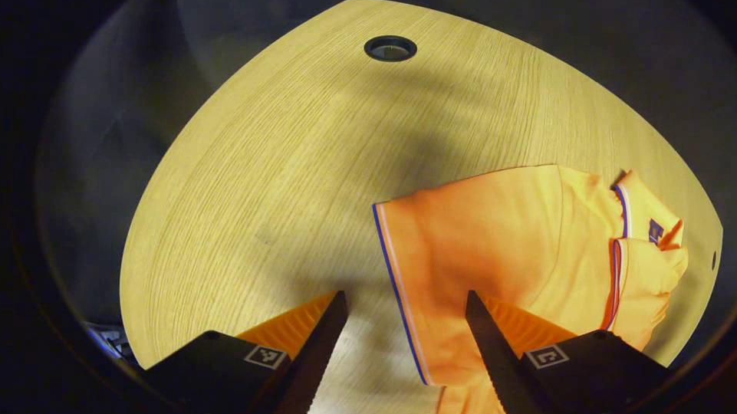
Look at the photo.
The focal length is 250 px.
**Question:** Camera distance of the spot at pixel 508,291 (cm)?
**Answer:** 14 centimeters.

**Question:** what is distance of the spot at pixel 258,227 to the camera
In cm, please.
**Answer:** 16 centimeters.

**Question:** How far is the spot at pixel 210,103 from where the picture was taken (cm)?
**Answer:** 19 centimeters.

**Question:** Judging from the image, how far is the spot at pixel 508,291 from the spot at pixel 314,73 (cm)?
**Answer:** 26 centimeters.

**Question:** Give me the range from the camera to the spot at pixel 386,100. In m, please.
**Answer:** 0.18 meters.

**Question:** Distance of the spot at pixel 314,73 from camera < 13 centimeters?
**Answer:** Nope.

